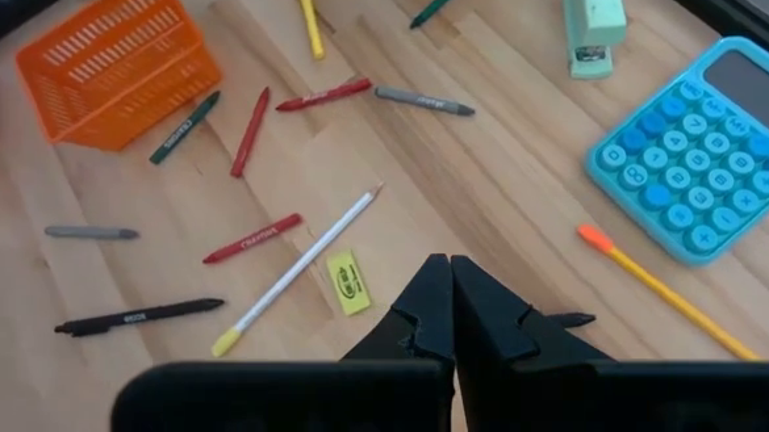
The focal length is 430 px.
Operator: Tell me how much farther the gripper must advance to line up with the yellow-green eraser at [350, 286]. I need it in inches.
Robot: About 7.3 inches, forward only.
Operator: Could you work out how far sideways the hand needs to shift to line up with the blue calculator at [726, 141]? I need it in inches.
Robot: Something like 8.3 inches right.
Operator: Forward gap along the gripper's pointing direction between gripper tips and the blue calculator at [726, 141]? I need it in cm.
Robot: About 19.6 centimetres.
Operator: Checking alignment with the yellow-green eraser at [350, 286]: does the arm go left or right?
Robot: That's left.
